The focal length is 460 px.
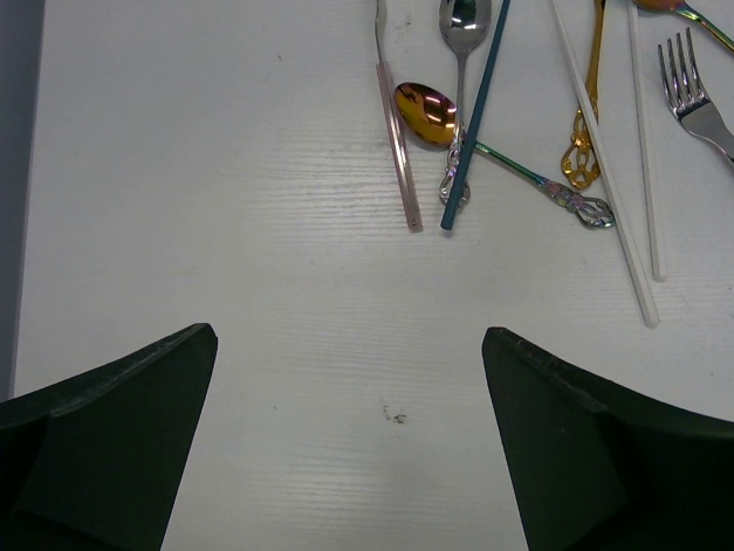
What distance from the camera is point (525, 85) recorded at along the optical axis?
30.9 cm

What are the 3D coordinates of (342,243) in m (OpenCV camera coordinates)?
(-0.017, -0.021, 0.312)

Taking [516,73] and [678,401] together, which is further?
[516,73]

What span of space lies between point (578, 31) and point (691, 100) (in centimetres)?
8.5

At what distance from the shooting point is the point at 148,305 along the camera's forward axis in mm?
324

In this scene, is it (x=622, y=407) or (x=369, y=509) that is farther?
(x=369, y=509)

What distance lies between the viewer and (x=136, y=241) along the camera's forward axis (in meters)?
0.330

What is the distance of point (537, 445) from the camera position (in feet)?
0.338

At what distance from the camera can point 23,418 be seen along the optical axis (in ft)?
0.237

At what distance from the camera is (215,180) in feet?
1.074

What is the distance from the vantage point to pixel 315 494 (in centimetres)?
29.7

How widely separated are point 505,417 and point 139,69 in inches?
14.17

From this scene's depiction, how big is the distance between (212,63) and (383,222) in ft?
0.578

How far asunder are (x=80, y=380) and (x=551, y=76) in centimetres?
32.2

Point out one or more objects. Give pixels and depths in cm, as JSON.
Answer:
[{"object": "gold ornate handle", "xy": [581, 159], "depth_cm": 30.0}, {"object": "silver spoon", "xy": [464, 19], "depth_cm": 30.5}, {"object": "gold-bowled spoon", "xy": [424, 112], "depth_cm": 29.7}, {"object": "teal handle", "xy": [475, 112], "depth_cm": 30.6}]

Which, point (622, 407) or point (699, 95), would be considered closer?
point (622, 407)

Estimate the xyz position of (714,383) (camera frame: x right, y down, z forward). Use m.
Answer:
(0.213, 0.066, 0.277)

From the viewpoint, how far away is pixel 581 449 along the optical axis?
8.3cm
